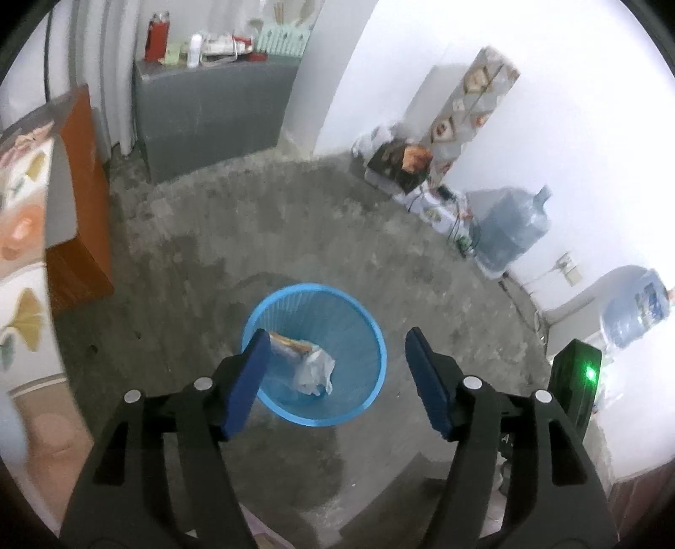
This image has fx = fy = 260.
<question>Give the pixel coordinates of the blue basket.</question>
<answer>column 371, row 380</answer>
<question>Which is further off, point column 365, row 249 or point column 166, row 300?</question>
<answer>Point column 365, row 249</answer>
<question>depth of the crumpled white wrapper seen at column 316, row 369
A rough figure will do.</question>
<answer>56 centimeters</answer>
